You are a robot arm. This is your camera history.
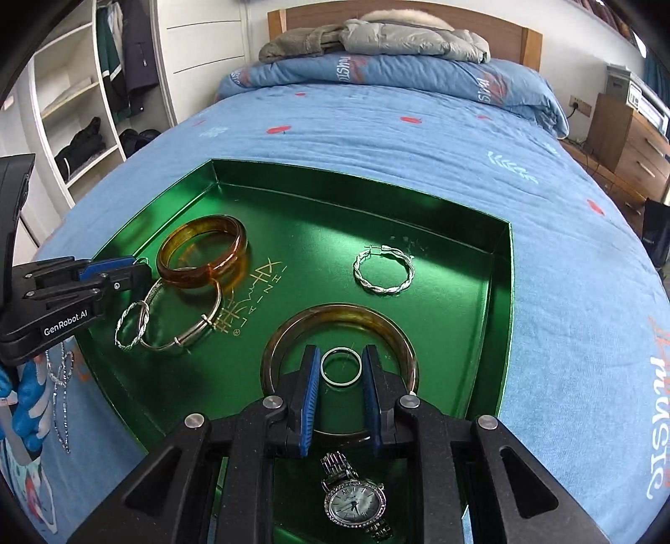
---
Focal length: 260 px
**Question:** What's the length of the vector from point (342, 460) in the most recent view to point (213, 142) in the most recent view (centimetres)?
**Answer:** 49.1

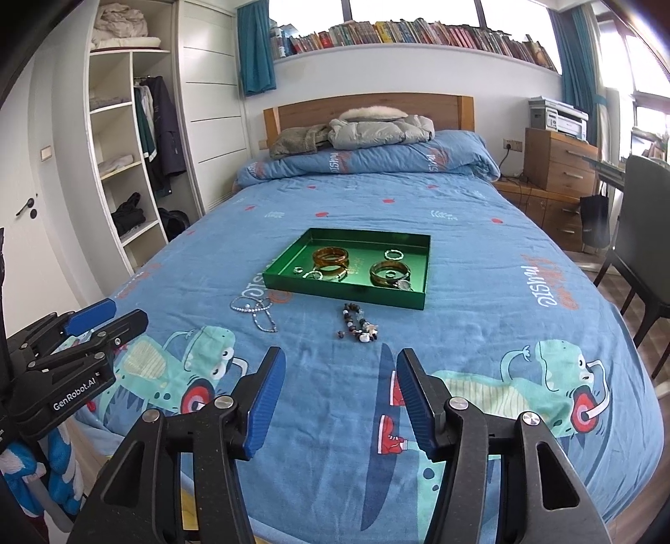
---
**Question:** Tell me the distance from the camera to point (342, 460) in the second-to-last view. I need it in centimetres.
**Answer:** 8.8

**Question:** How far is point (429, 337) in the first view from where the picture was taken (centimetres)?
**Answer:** 13.6

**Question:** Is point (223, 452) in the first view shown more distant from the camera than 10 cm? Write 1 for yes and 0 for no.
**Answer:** 0

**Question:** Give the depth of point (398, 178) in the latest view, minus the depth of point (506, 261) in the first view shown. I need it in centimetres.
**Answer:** 103.2

